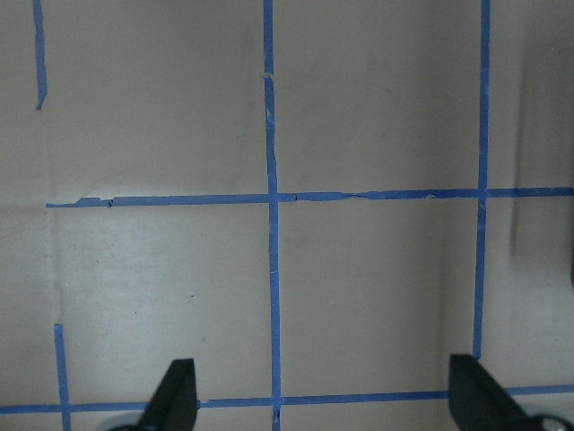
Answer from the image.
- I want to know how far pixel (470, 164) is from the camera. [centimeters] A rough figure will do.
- 47 cm
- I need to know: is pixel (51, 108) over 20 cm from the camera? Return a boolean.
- True
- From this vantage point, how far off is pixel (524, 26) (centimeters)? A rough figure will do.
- 45 cm
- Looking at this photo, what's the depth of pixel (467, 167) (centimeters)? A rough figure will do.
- 47 cm
